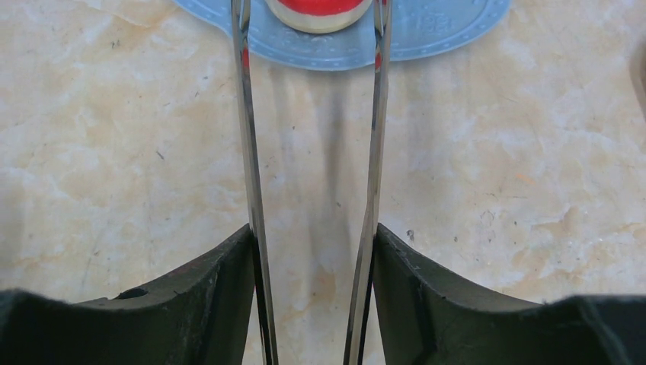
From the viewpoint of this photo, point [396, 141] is 19.8 centimeters away.
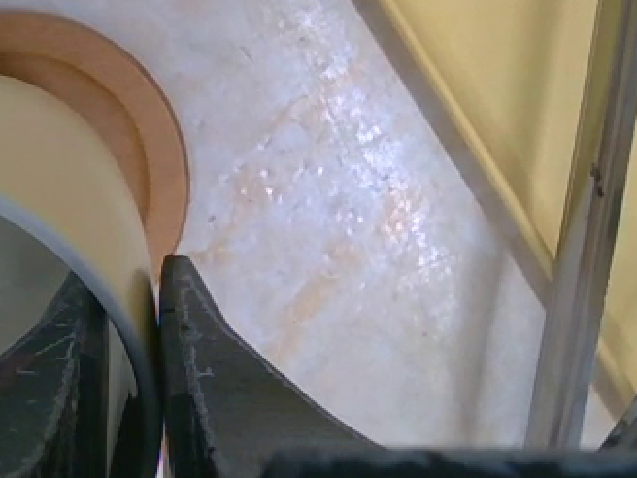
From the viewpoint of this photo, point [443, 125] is 23.8 centimeters away.
